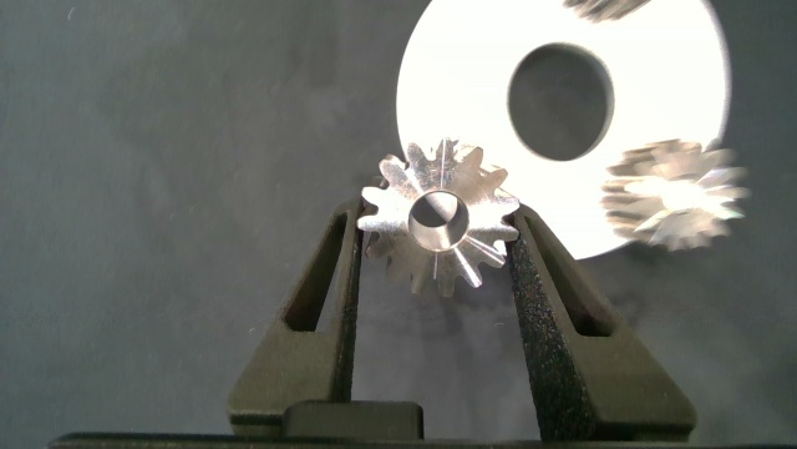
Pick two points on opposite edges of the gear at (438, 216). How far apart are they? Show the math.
Actual size ≈ 4.0 cm
Opposite edges: (380, 163), (494, 266)
Size in the image = sqrt((494 - 380)^2 + (266 - 163)^2) = 154 px
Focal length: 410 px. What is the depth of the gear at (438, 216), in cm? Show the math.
Depth = focal length * actual size / size in the image = 410 * 4.0 / 154 = 10.6 cm
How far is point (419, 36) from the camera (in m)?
0.170
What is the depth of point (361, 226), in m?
0.105
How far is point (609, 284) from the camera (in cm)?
19.0
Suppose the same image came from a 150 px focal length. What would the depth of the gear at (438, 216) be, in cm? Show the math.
Depth = focal length * actual size / size in the image = 150 * 4.0 / 154 = 3.9 cm
